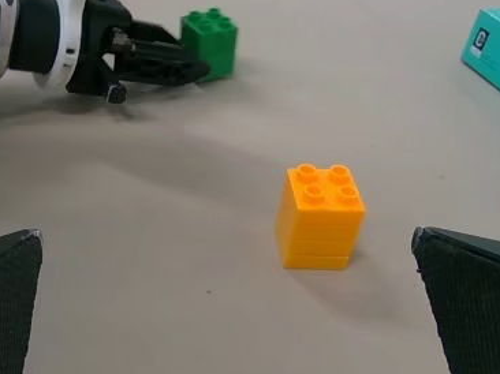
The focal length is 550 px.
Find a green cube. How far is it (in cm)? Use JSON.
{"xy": [209, 33], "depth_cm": 37.3}
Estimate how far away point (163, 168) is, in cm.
30.8
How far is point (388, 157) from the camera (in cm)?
33.4
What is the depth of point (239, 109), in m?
0.368
